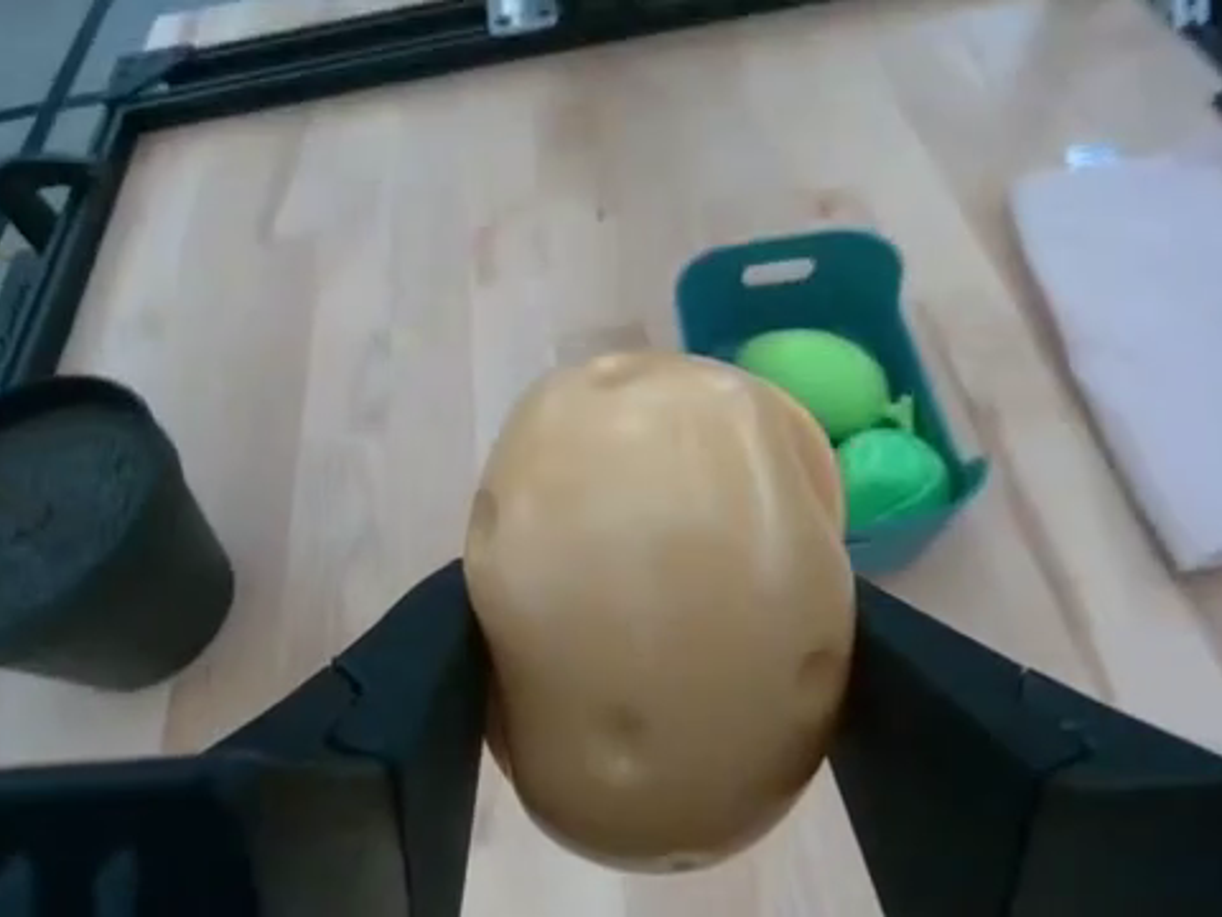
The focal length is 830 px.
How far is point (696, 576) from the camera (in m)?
0.079
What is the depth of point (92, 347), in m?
0.495
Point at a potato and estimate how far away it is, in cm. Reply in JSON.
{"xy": [660, 607], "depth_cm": 7.9}
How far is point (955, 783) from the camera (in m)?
0.070
